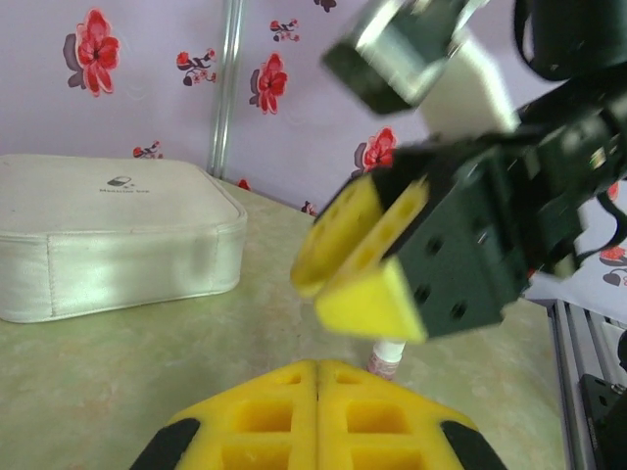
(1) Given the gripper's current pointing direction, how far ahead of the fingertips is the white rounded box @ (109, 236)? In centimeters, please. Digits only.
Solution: 23.9
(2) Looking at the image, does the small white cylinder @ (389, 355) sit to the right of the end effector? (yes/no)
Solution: yes
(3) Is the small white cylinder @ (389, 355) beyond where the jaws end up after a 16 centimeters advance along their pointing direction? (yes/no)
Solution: yes
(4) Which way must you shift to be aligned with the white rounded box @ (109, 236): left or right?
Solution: left
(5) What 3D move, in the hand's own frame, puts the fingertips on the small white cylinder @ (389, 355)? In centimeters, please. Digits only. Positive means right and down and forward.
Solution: (6.7, 20.6, 19.5)
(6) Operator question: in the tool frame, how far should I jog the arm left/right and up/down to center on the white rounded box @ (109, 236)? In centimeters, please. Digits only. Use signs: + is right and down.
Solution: (-19.7, 10.4)
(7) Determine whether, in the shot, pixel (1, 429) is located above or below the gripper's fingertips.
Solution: below
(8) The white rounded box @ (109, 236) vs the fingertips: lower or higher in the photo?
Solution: higher
